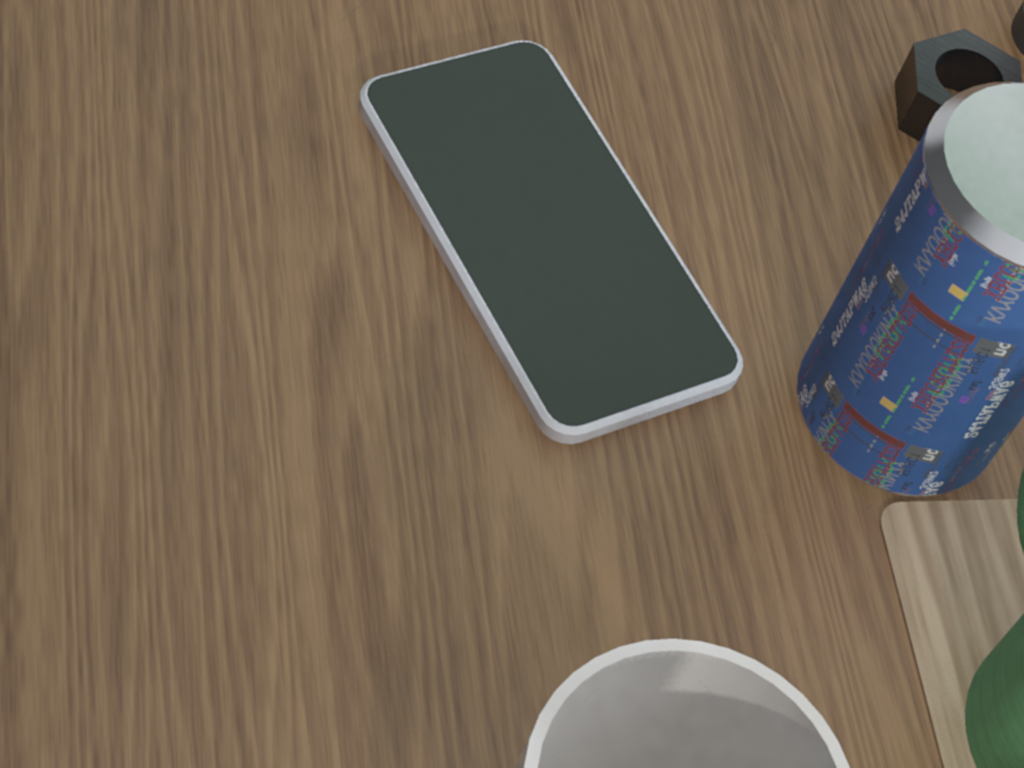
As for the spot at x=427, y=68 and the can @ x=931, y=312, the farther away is the spot at x=427, y=68.
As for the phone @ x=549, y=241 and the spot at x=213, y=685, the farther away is the phone @ x=549, y=241.
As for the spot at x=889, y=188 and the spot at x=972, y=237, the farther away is the spot at x=889, y=188.
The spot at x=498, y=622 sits 579 mm from the camera.
